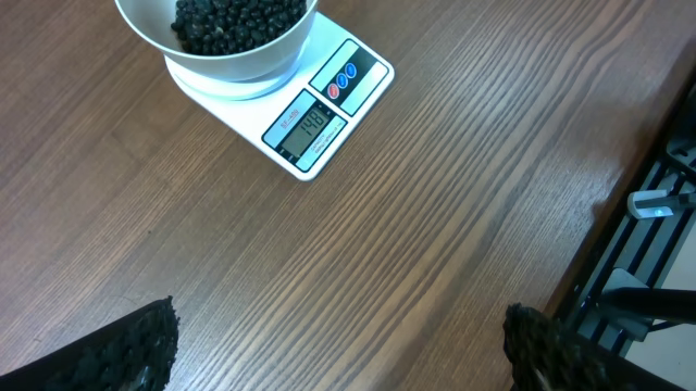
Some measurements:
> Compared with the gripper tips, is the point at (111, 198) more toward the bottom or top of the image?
Top
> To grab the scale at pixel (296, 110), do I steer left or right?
Left
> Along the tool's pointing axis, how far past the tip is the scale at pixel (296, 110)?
26.9 centimeters
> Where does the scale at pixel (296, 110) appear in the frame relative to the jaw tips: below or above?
Above
